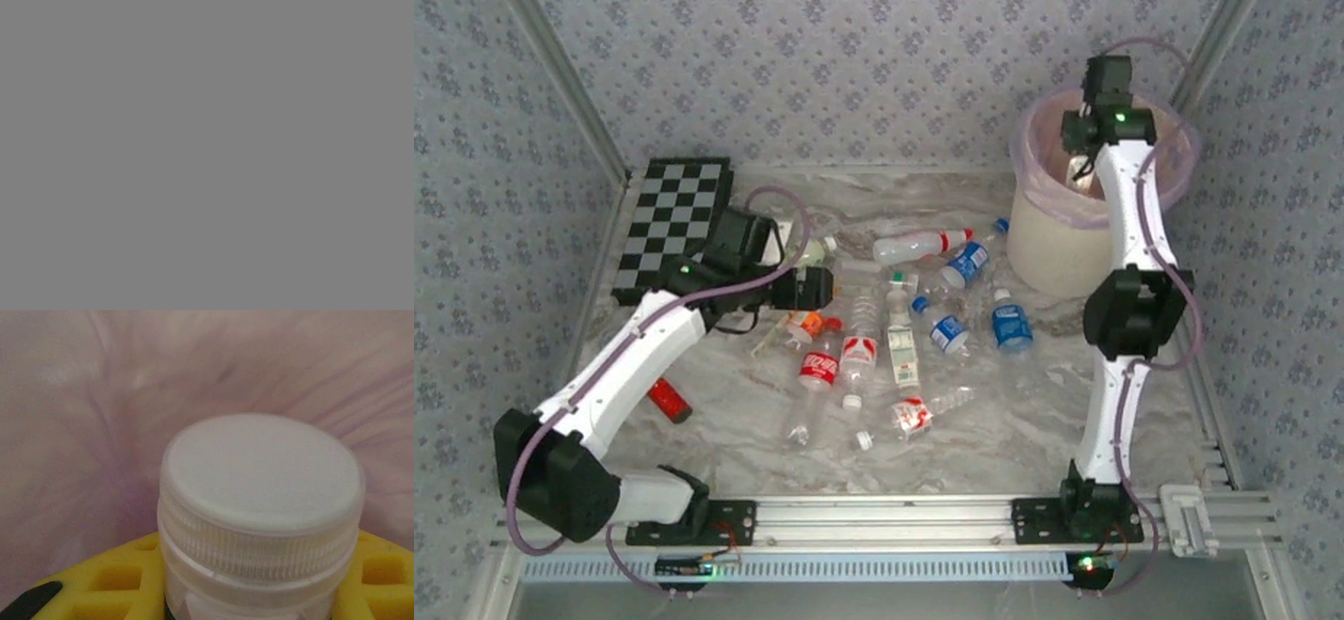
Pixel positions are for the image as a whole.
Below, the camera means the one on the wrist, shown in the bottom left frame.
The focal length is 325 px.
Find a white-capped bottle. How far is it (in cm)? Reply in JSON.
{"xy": [262, 473], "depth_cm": 6.4}
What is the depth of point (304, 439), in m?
0.074
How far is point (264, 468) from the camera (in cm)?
6.5
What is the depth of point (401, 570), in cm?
6.9
